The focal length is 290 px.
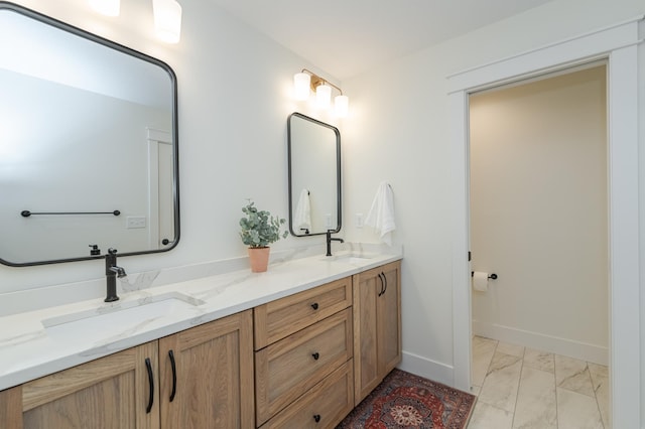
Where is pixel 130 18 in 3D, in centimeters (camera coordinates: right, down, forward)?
(-89, -91, 136)

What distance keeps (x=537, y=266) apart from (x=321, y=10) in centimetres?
268

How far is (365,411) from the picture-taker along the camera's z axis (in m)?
1.81

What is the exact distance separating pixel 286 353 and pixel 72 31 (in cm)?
164

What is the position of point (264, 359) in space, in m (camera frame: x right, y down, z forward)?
(-0.24, 0.60, 1.22)

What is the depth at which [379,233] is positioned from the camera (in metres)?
2.41

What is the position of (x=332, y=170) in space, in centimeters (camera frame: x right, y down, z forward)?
(8, -38, 252)

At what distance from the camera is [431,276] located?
2.16 metres

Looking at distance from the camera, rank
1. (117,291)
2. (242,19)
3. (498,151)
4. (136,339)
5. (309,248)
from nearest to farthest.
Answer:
(136,339)
(117,291)
(242,19)
(309,248)
(498,151)

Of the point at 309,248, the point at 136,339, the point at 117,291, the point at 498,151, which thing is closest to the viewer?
the point at 136,339

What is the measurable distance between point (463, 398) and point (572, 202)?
5.94ft

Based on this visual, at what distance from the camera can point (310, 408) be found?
145 cm

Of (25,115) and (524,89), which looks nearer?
(25,115)

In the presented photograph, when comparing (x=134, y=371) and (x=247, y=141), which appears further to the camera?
(x=247, y=141)

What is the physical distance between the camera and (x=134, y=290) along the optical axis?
52.1 inches

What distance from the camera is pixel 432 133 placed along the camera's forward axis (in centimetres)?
213

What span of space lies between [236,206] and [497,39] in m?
1.95

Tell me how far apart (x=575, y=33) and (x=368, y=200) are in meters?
1.59

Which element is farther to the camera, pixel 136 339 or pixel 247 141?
pixel 247 141

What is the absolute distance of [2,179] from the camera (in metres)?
1.05

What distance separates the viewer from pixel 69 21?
1.21 m

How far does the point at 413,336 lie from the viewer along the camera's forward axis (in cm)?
226

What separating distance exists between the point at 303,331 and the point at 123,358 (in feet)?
2.51
